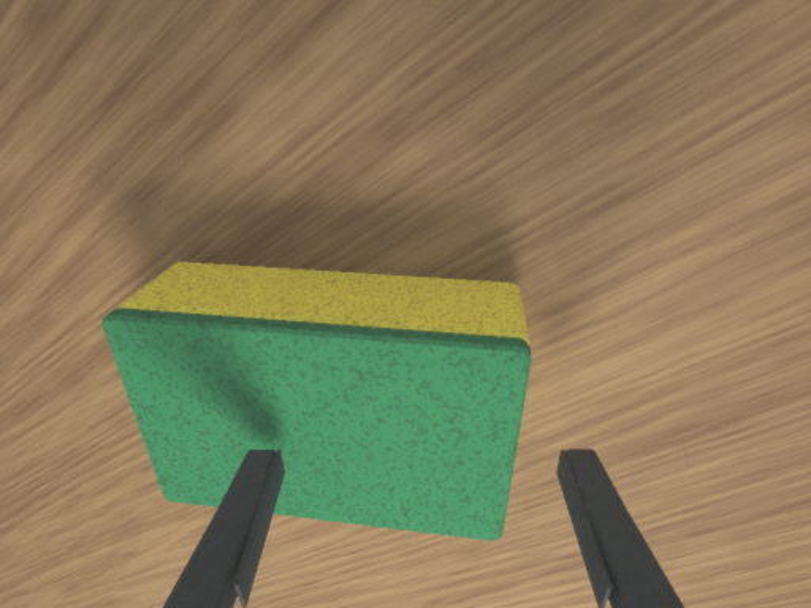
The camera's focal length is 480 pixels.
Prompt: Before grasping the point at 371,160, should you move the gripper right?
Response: No

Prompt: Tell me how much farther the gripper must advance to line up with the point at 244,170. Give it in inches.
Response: 1.9 in

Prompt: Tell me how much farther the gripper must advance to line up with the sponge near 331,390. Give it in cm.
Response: 0.6 cm

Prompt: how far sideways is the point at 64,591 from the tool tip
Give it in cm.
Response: Left by 20.8 cm

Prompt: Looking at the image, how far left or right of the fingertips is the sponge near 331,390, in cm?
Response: Left by 2.4 cm

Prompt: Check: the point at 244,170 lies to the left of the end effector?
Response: Yes

